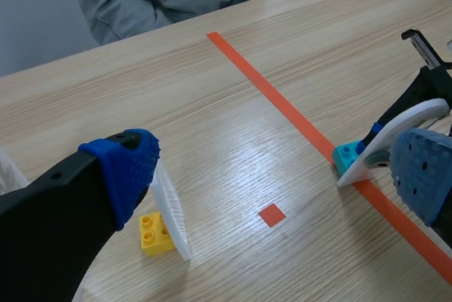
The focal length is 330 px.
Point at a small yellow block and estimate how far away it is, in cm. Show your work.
Position in the image: (156, 240)
Edges: (148, 214), (159, 252)
Apparent size = sqrt((159 - 148)**2 + (252 - 214)**2) = 40 px
Real size ~ 3.6 cm
Distance from the camera = focal length * real size / apparent size = 330 * 3.6 / 40 = 29.7 cm
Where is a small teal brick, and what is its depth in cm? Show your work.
Position in the image: (343, 154)
Edges: (335, 165), (358, 141)
Apparent size = sqrt((358 - 335)**2 + (165 - 141)**2) = 33 px
Real size ~ 3.5 cm
Distance from the camera = focal length * real size / apparent size = 330 * 3.5 / 33 = 35.0 cm
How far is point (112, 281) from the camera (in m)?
0.278
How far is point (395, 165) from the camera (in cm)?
11.2
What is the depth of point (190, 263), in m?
0.288
